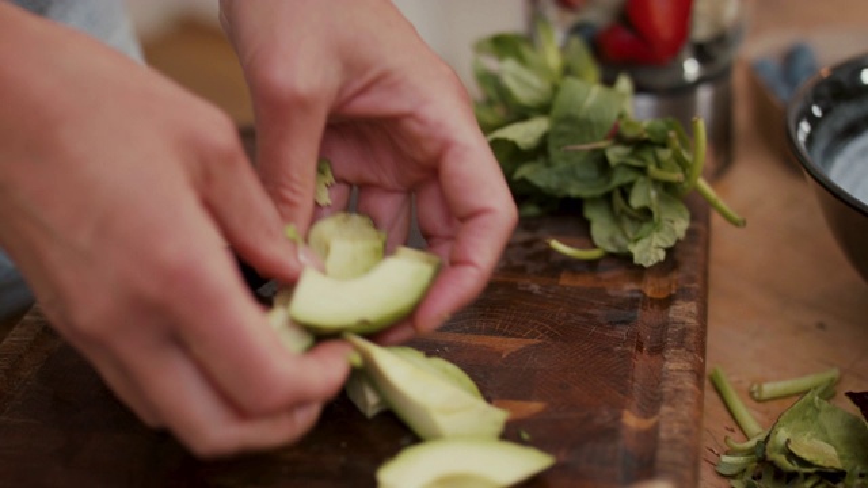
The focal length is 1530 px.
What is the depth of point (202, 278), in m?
0.609
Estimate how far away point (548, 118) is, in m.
0.929
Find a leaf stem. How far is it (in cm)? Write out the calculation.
Location: (792, 385)
Endpoints: (750, 395), (838, 374)
Size in the image = sqrt((838 - 750)**2 + (395 - 374)**2) = 90 px
Real size ~ 4.9 cm
Distance from the camera = focal length * real size / size in the image = 1530 * 4.9 / 90 = 83.3 cm
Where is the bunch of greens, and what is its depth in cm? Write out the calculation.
Location: (587, 145)
Endpoints: (476, 45), (682, 232)
Size in the image = sqrt((682 - 476)**2 + (232 - 45)**2) = 278 px
Real size ~ 16.6 cm
Distance from the camera = focal length * real size / size in the image = 1530 * 16.6 / 278 = 91.4 cm
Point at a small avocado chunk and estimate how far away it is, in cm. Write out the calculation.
Location: (427, 396)
Endpoints: (345, 338), (497, 437)
Size in the image = sqrt((497 - 345)**2 + (437 - 338)**2) = 181 px
Real size ~ 8.4 cm
Distance from the camera = focal length * real size / size in the image = 1530 * 8.4 / 181 = 71.0 cm
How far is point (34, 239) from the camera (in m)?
0.626
